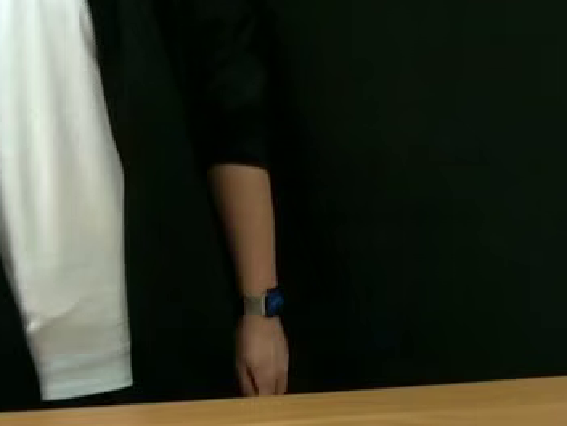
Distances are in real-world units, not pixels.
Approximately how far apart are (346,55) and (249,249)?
32.3cm

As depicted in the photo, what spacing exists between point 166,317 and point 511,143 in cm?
55.7

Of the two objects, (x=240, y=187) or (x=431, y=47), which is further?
(x=431, y=47)

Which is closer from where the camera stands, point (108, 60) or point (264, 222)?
point (108, 60)

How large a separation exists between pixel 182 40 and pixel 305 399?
42.3 centimetres

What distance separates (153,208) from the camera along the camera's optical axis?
0.677 metres

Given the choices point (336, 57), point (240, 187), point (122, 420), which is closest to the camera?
point (122, 420)

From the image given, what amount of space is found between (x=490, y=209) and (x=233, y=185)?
0.421 m

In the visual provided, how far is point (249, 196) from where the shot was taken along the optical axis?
72.4cm

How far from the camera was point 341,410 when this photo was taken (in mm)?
629

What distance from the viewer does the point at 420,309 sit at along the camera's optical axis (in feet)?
3.120

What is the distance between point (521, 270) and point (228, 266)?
1.587 ft

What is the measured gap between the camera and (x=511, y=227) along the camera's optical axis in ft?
3.086

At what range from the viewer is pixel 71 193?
2.164 feet

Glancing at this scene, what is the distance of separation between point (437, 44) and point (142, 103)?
439 millimetres

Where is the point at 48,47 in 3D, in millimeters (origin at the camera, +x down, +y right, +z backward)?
(-166, -236, -642)

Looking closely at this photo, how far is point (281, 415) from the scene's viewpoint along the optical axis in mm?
630

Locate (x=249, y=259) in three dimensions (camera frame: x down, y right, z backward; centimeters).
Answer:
(5.5, -3.9, -72.4)

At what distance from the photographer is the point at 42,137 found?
2.125ft

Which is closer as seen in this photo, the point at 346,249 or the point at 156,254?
the point at 156,254

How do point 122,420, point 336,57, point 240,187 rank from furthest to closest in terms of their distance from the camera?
point 336,57 → point 240,187 → point 122,420

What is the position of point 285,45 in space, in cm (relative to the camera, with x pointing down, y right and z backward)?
(-22.3, 0.2, -86.6)

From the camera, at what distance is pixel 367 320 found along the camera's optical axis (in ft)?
3.099
